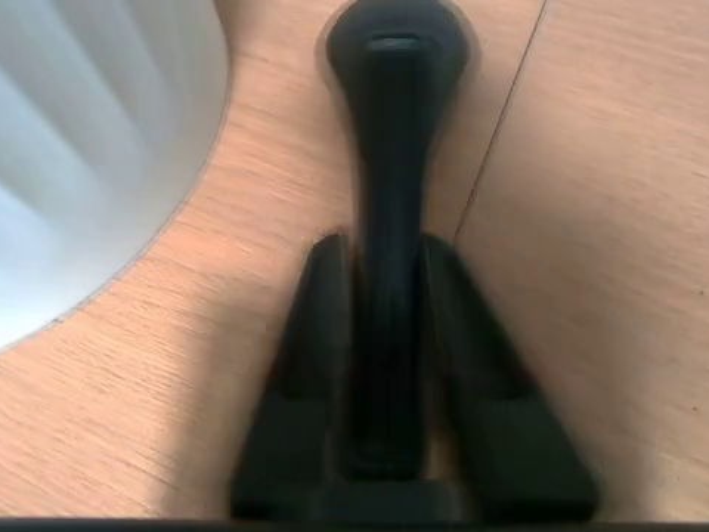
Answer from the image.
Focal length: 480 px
So how far away from us is the black-handled utensil seen at (386, 117) in this picture, in cm? Answer in JSON.
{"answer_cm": 12.6}
Relative to the camera, is point (333, 135) nearer than point (632, 481)? Answer in JSON.
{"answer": false}
Range to point (368, 111), in cm? Answer in JSON.
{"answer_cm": 12.7}
Guess how far point (188, 216) is from the lens. I need it in cm. Answer in JSON.
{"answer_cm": 13.2}
please estimate depth for point (554, 200)
I need it in cm. Answer in JSON.
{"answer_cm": 14.4}
what is distance of point (287, 241) to the camera
I need it in cm. Answer in JSON.
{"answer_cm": 13.1}
does point (399, 343) sit further than 5 cm away from the lens
Answer in JSON.
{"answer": true}
